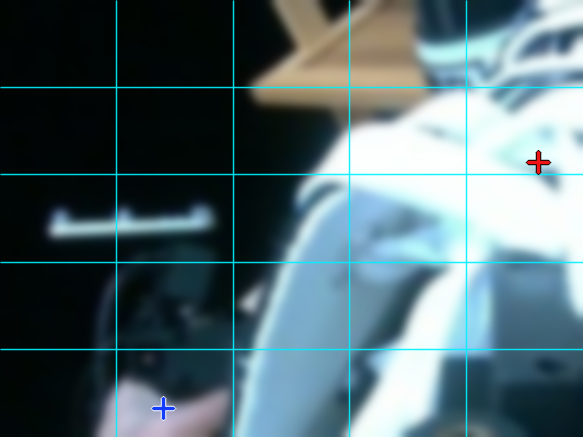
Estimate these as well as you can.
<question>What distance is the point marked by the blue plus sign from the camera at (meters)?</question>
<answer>0.431</answer>
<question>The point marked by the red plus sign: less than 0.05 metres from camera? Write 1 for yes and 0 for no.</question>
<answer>0</answer>
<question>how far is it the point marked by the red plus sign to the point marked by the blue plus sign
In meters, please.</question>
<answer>0.344</answer>
